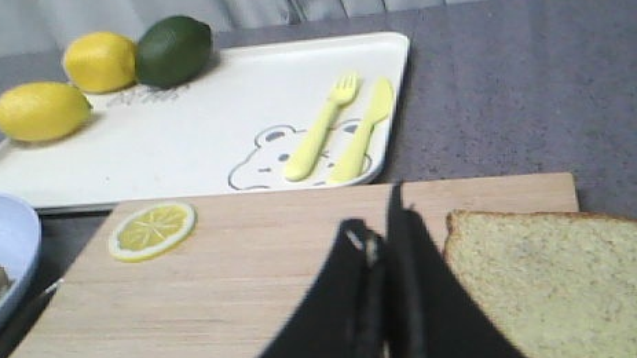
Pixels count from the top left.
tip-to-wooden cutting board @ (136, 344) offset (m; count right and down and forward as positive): [-0.14, +0.20, +0.21]
